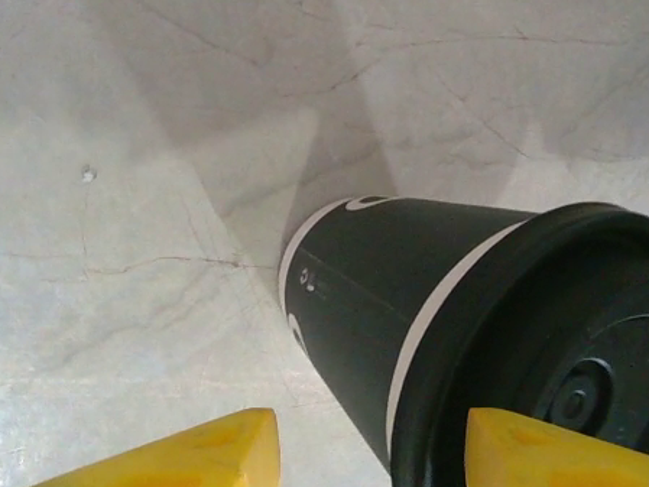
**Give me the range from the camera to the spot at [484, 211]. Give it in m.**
~0.138 m

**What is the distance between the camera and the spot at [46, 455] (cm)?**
~18.7 cm

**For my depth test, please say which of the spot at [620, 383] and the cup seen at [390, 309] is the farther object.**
the cup seen at [390, 309]

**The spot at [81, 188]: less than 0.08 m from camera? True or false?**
false

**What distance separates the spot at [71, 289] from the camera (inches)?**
~7.1 in

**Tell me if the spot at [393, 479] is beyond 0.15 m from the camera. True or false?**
false

